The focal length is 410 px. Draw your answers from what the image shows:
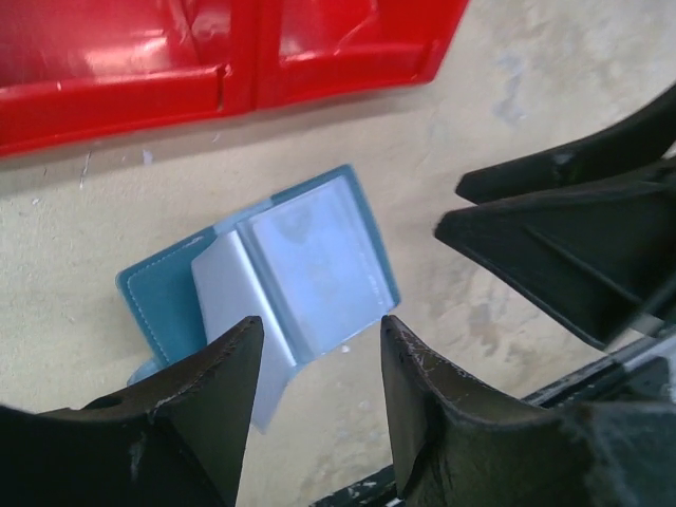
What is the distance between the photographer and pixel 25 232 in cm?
18.8

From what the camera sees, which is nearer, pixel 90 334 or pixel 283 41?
pixel 90 334

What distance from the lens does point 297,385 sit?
0.849ft

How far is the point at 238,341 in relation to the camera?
11.3 centimetres

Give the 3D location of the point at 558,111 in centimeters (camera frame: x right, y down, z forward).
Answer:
(18.8, -12.8, 35.7)

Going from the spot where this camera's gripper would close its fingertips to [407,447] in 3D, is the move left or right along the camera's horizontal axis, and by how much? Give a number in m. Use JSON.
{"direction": "right", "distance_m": 0.023}

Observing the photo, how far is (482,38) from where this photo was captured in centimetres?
31.0

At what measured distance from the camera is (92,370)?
0.671 feet

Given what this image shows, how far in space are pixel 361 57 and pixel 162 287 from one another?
15.9cm

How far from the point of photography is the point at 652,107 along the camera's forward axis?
18.5cm

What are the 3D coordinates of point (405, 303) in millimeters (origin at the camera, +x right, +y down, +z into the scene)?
(44, 33, 294)

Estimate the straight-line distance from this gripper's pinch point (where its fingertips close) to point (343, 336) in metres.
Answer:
0.109

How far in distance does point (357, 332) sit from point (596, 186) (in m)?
0.157

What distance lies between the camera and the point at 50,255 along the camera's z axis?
193mm

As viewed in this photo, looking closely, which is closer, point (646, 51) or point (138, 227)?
point (138, 227)

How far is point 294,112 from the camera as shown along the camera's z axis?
24.5cm

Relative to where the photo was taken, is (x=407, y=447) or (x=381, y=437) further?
(x=381, y=437)

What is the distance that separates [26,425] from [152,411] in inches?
1.04

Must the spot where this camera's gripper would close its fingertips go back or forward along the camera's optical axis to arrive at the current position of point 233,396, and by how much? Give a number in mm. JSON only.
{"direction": "back", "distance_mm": 44}

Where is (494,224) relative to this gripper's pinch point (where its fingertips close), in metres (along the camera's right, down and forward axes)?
(0.070, -0.038, 0.018)

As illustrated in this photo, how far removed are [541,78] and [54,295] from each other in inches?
14.95

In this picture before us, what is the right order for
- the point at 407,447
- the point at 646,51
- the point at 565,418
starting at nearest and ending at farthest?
the point at 565,418
the point at 407,447
the point at 646,51

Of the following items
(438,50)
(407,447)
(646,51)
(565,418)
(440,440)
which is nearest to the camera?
(565,418)

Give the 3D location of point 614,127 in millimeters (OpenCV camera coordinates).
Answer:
(128, -61, 192)

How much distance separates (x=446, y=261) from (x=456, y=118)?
106 millimetres

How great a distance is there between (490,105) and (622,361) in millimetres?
317

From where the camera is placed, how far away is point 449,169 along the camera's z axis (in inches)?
11.95
